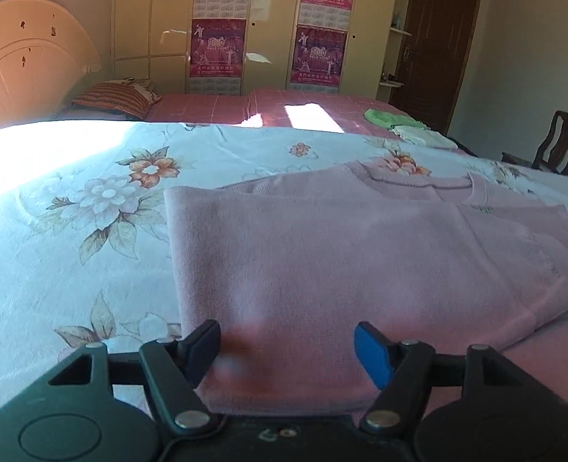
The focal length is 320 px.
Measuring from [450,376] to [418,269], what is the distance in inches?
5.59

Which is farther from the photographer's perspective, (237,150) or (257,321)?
(237,150)

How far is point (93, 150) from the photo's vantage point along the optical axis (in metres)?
0.33

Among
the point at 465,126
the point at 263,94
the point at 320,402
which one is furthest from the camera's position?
the point at 465,126

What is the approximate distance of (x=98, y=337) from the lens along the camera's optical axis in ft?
0.49

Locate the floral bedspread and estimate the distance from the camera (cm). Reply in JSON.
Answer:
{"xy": [58, 238], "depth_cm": 20.4}

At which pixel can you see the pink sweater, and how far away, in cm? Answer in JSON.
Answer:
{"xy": [340, 251], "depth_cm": 22.5}

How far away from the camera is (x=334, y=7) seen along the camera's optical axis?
1.94 m

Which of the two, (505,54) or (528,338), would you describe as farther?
(505,54)

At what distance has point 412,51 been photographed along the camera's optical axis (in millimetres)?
2585

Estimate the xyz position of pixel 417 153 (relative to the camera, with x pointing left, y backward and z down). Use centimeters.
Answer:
(-18.7, -41.9, -11.0)

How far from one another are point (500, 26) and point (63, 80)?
11.777 feet

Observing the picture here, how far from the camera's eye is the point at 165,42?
190.1cm

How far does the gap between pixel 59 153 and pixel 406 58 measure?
10.314 ft

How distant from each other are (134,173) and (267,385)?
0.24 meters

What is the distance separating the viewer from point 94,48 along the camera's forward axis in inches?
57.59

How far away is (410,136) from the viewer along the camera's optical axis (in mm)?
1292

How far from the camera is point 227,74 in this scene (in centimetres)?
214.3

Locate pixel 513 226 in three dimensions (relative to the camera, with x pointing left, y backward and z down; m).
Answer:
(-0.245, -0.283, -0.008)
